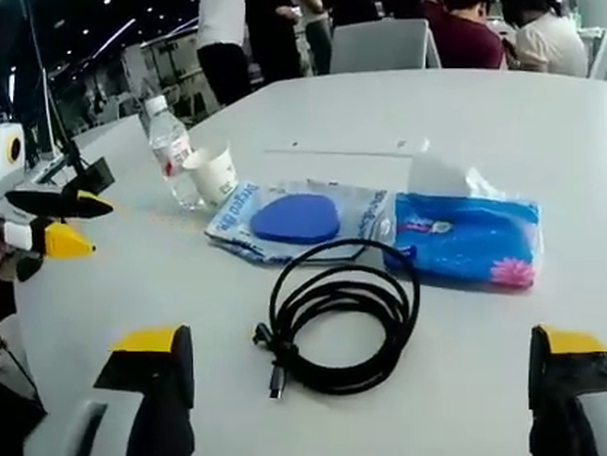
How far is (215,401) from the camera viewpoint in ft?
0.708

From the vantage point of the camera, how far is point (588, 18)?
6.355ft

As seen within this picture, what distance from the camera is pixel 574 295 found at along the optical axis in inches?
7.17

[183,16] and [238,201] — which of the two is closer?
[238,201]

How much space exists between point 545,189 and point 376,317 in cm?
26.5

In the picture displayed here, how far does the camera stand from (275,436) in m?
0.185

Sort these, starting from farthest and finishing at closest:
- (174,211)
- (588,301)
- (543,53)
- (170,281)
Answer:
(543,53) > (174,211) > (170,281) > (588,301)

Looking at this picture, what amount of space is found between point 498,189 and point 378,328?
0.763ft

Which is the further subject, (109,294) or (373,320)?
(109,294)

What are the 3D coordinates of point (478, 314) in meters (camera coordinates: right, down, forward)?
(0.137, 0.074, 0.211)

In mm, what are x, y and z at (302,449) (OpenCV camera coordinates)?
(-8, 154, 173)

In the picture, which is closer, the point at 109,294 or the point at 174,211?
the point at 109,294

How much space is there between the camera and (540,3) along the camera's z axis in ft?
2.488

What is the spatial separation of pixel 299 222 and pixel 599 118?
636mm

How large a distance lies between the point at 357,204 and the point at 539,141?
32.8cm

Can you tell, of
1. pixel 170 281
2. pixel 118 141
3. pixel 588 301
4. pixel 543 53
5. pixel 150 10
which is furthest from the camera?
pixel 150 10

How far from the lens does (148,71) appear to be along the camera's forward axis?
15.408 ft

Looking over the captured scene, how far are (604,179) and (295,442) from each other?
1.534 feet

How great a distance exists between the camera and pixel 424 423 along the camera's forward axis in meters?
0.163

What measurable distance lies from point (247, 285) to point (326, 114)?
0.494 meters

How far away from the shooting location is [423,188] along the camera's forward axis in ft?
0.840

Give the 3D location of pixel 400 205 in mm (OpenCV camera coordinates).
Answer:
(88, -20, 271)

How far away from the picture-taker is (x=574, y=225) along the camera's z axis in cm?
23.3
